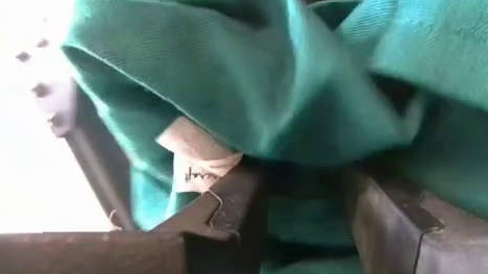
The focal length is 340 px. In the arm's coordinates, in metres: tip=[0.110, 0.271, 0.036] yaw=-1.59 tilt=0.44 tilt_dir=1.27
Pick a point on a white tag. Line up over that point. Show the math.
White tag: pixel (193, 162)
Going straight down, the gripper lands at: (310, 166)
Offset right in the picture ~ -0.021 m
Offset up in the picture ~ 0.010 m
Picture right, in the arm's axes = (cos(yaw), sin(yaw)) = (cos(-1.59), sin(-1.59)) = (-0.019, -1.000)
Picture up, in the arm's axes = (-sin(yaw), cos(yaw)) = (1.000, -0.019)
Move = offset right * picture right + offset up * picture up = -0.021 * (-0.019, -1.000) + 0.010 * (1.000, -0.019) = (0.010, 0.021) m
Target = tip + move = (0.110, 0.271) + (0.010, 0.021) = (0.120, 0.292) m
Length of the move = sqrt(0.010**2 + 0.021**2) = 0.023 m
Lined up to begin with (within 0.02 m)? 0.023 >= 0.02, so no
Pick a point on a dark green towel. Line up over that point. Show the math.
Dark green towel: pixel (254, 52)
Going straight down, the gripper lands at: (310, 166)
Offset right in the picture ~ -0.008 m
Offset up in the picture ~ 0.038 m
Picture right, in the arm's axes = (cos(yaw), sin(yaw)) = (cos(-1.59), sin(-1.59)) = (-0.019, -1.000)
Picture up, in the arm's axes = (-sin(yaw), cos(yaw)) = (1.000, -0.019)
Move = offset right * picture right + offset up * picture up = -0.008 * (-0.019, -1.000) + 0.038 * (1.000, -0.019) = (0.038, 0.007) m
Target = tip + move = (0.110, 0.271) + (0.038, 0.007) = (0.148, 0.278) m
Length of the move = sqrt(0.038**2 + 0.007**2) = 0.039 m
Lined up to begin with (within 0.02 m)? 0.039 >= 0.02, so no
